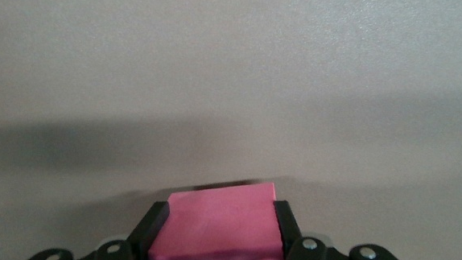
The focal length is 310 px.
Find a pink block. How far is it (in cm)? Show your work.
Position in the image: (217, 243)
Opposite edges: (157, 237), (280, 237)
Apparent span = 280 - 157 = 123 px
Real span ≈ 5.2 cm
Distance from the camera = focal length * real span / apparent span = 310 * 5.2 / 123 = 13.1 cm
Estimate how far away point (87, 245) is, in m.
0.20
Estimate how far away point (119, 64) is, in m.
0.19
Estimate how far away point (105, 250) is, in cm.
11.0
